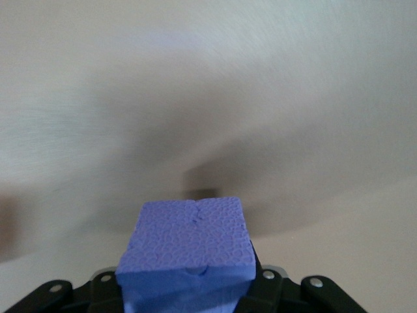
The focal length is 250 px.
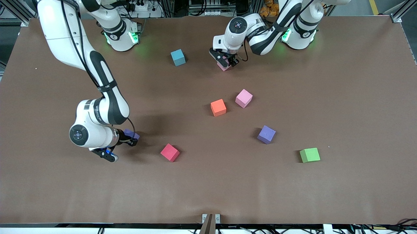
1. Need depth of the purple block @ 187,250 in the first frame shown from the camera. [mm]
112 mm, roughly.
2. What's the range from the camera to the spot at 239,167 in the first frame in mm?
It's roughly 184 mm from the lens.
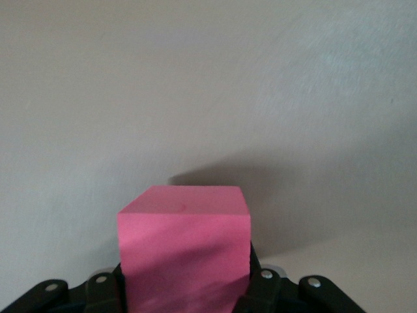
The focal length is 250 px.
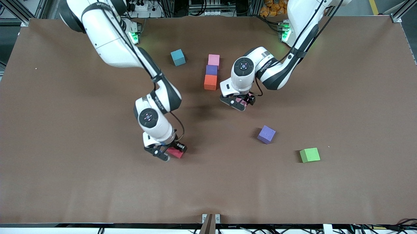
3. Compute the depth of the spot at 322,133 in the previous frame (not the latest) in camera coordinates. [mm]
The depth is 166 mm.
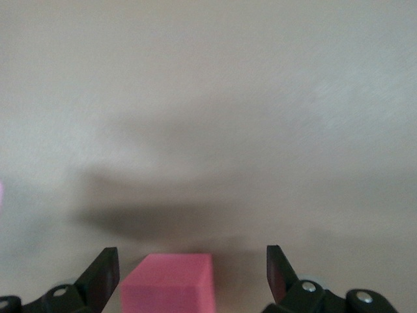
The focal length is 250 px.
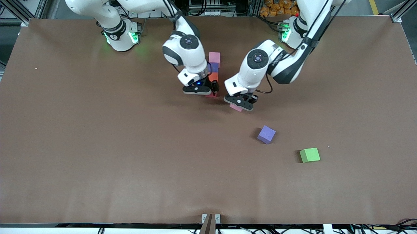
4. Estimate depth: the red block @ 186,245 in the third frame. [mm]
111 mm.
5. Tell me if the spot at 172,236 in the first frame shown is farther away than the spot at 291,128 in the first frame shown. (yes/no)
no
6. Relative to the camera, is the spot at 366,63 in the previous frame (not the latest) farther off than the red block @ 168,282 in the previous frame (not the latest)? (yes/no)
yes
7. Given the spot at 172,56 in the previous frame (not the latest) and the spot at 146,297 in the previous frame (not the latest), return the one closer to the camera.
The spot at 146,297 in the previous frame (not the latest) is closer to the camera.
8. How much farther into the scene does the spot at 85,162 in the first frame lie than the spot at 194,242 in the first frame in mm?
The spot at 85,162 in the first frame is farther by 67 mm.
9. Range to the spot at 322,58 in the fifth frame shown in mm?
The camera is 222 mm from the spot at 322,58 in the fifth frame shown.
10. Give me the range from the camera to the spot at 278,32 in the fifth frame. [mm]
I'd say 227 mm.
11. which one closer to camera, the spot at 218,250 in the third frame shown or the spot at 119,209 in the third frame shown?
It looks like the spot at 218,250 in the third frame shown is nearer.
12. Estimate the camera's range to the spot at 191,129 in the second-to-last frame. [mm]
It's roughly 239 mm from the lens.
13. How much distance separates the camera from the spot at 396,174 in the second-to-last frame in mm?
Depth: 214 mm.
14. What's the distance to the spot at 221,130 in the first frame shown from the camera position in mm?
The spot at 221,130 in the first frame shown sits about 175 mm away.
